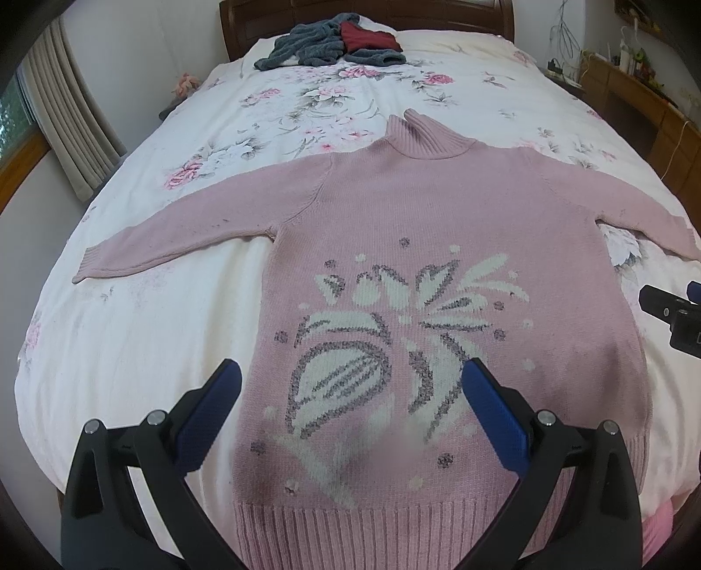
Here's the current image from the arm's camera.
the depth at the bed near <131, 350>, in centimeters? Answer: 24.0 centimeters
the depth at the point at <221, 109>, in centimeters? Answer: 62.6 centimeters
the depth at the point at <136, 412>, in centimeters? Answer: 20.0 centimeters
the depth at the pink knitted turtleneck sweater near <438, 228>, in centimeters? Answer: 29.6 centimeters
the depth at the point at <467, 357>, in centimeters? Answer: 20.7 centimeters
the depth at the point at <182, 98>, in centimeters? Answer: 114.6 centimeters
